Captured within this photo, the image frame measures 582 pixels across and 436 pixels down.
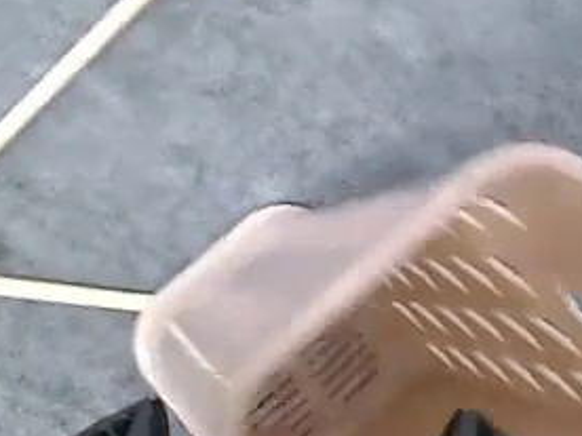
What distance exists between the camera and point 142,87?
0.958 feet

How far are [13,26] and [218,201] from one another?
80 mm

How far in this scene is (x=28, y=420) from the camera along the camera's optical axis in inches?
10.98

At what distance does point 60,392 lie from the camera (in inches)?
11.08

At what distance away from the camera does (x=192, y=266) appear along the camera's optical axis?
0.954 ft

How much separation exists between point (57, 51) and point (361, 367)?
13.5 centimetres

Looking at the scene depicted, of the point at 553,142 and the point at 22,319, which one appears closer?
the point at 22,319

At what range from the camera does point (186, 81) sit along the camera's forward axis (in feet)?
0.969

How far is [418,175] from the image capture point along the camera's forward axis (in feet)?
1.018

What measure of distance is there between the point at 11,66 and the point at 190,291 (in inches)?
3.40

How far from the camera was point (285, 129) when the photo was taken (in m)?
0.301

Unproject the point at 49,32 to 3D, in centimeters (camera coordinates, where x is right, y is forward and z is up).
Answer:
(-7.3, 28.7, 5.6)

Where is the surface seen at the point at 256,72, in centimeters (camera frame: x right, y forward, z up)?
(-1.1, 30.0, 4.5)

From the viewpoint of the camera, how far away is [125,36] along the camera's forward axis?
0.292 meters

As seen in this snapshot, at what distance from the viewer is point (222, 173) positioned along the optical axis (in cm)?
29.6

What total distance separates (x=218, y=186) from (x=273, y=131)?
25mm

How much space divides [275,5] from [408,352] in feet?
0.384

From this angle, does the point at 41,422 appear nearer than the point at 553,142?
Yes

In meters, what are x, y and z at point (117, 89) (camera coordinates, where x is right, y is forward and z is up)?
(-0.053, 0.290, 0.039)

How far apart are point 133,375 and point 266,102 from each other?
0.095 meters
